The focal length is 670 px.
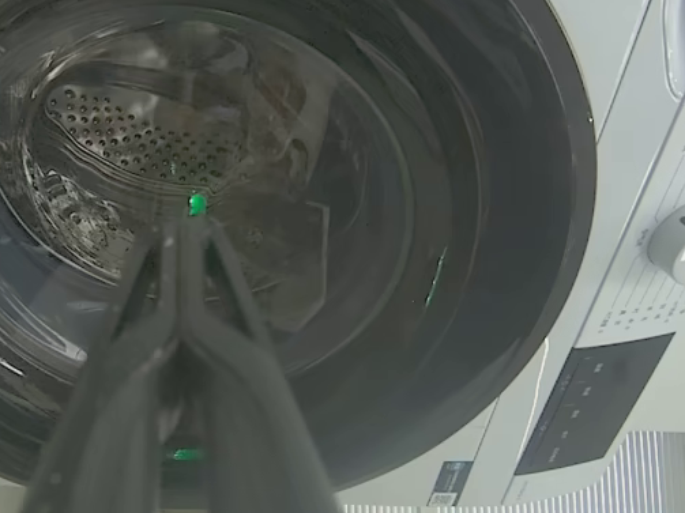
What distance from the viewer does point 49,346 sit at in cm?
49.0

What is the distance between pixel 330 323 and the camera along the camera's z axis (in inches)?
19.44

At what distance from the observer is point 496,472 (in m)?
0.65

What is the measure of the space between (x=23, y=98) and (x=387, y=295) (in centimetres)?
26.9

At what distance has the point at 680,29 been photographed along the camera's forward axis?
407 millimetres

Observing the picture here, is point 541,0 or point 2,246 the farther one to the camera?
point 2,246

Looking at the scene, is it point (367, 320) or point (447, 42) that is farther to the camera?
point (367, 320)

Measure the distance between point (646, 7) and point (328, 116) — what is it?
0.589ft

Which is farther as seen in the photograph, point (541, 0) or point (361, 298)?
point (361, 298)

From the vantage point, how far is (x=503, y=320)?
464 mm

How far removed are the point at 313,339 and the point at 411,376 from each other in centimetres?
7.2

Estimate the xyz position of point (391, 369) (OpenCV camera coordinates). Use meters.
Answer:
(0.032, 0.077, 0.485)

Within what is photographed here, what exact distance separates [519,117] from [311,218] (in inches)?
6.05

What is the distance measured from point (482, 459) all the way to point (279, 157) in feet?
1.11

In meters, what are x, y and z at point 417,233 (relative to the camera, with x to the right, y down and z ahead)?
(0.045, -0.015, 0.436)

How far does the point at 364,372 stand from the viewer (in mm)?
489

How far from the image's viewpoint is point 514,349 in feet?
1.56

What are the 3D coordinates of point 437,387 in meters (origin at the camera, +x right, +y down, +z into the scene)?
(0.062, 0.088, 0.488)

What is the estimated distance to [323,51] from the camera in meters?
0.35

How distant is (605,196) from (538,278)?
8.2 cm

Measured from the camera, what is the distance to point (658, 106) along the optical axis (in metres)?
0.44
